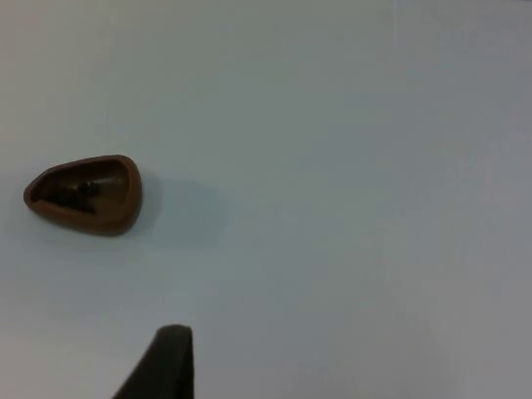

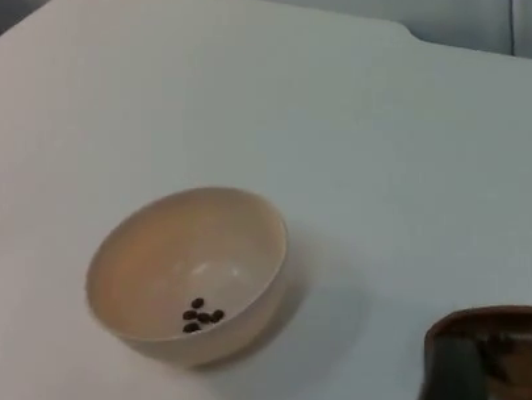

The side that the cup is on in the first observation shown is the left.
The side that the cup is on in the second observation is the right.
